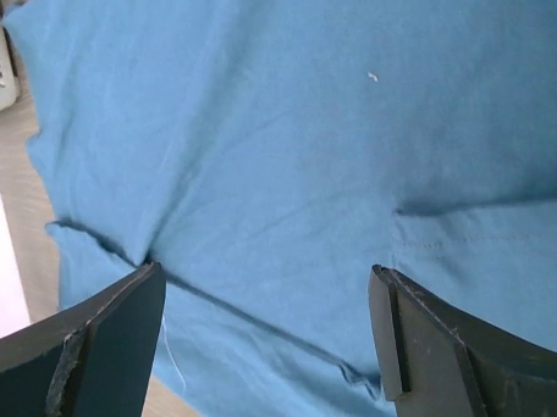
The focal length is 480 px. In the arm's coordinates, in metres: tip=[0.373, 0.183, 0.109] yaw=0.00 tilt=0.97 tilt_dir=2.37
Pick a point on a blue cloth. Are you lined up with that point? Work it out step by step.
Blue cloth: pixel (262, 96)
Spot straight below the gripper: (419, 223)
Error right in the image ≈ -0.097 m
Error up in the image ≈ 0.052 m
Image right, in the arm's axes = (cos(yaw), sin(yaw)) = (cos(0.00), sin(0.00)) = (1.000, 0.000)
Image up, in the arm's axes = (-sin(yaw), cos(yaw)) = (0.000, 1.000)
Move = error right * image right + error up * image up = -0.097 * (1.000, 0.000) + 0.052 * (0.000, 1.000) = (-0.097, 0.052) m
New position = tip + move = (0.373, 0.183) + (-0.097, 0.052) = (0.276, 0.235) m
Distance to move = sqrt((-0.097)^2 + 0.052^2) = 0.110 m
Lined up (within 0.02 m)? 0.110 >= 0.02, so no
